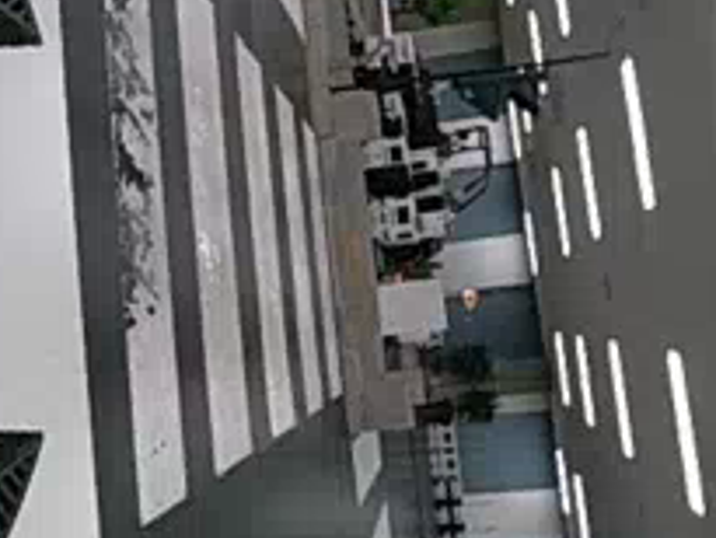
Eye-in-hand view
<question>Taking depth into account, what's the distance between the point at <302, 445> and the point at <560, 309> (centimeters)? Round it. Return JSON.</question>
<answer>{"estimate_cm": 813}</answer>
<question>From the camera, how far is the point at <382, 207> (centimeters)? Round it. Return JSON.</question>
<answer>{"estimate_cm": 918}</answer>
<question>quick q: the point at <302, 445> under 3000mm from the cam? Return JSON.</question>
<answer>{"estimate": false}</answer>
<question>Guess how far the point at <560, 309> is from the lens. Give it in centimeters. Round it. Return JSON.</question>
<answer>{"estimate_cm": 1200}</answer>
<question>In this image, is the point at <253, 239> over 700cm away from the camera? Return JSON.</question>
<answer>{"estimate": false}</answer>
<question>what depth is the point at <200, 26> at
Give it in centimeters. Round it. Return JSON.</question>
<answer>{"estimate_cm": 355}</answer>
